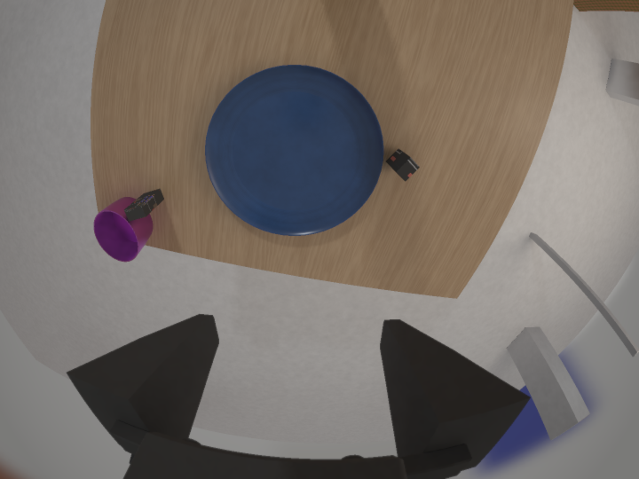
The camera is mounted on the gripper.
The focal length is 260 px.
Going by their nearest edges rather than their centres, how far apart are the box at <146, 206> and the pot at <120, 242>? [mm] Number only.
7
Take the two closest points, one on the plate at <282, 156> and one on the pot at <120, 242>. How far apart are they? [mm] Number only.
161
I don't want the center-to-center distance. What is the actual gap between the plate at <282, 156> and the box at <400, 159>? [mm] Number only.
11
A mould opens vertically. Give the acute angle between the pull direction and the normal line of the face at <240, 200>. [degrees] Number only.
22
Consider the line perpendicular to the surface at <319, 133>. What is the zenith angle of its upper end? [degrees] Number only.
0
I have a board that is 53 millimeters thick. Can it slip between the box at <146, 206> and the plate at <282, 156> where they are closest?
Yes
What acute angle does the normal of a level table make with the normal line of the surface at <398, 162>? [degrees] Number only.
89
